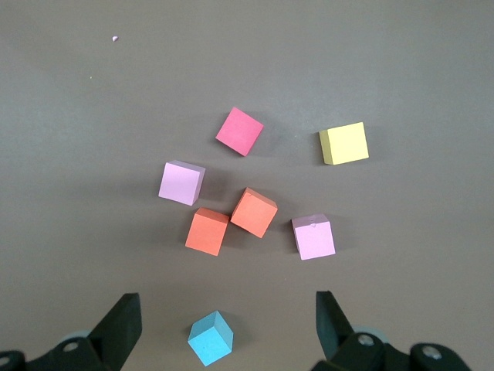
Suppose something hits the purple block seen at <312, 228> on the side opposite the light blue block seen at <211, 335>. Does the purple block seen at <312, 228> move left or right in the image?
a. left
b. right
a
Choose false or true: the purple block seen at <312, 228> is to the left of the light blue block seen at <211, 335>.
a. false
b. true
a
